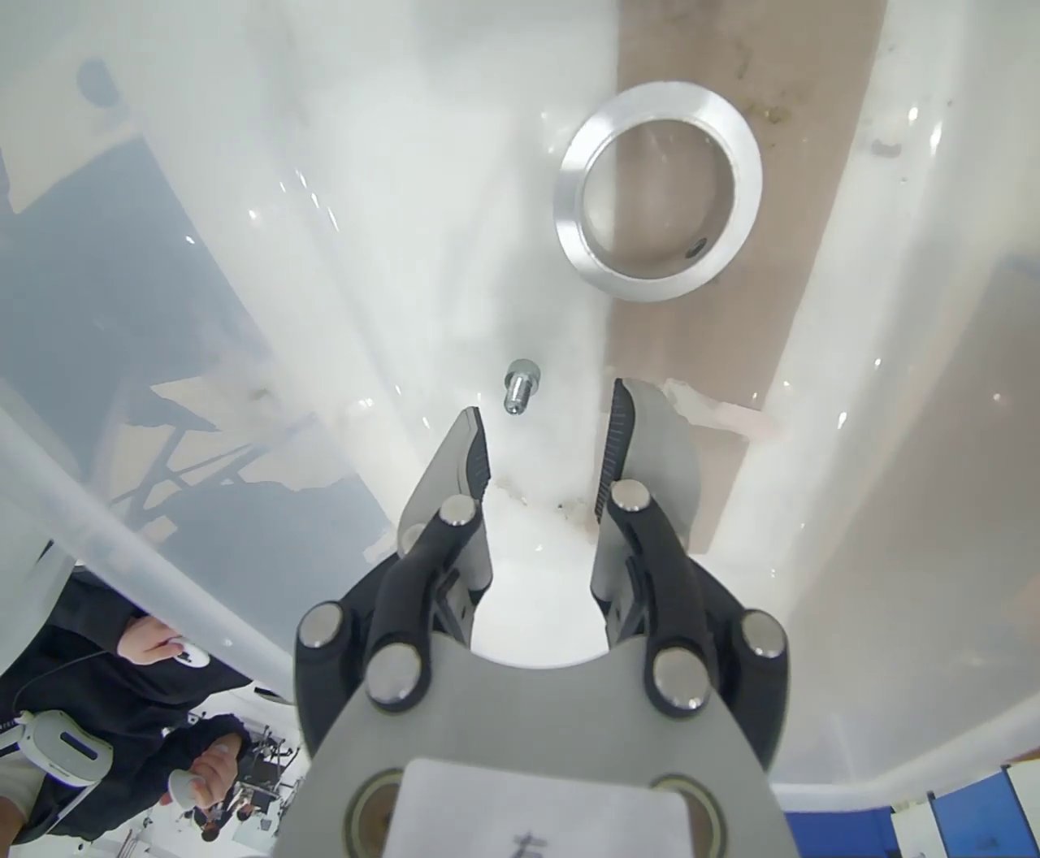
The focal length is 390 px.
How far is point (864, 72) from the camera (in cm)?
8.5
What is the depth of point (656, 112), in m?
0.09
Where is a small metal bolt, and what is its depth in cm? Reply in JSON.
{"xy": [522, 376], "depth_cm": 14.3}
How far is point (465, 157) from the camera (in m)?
0.10
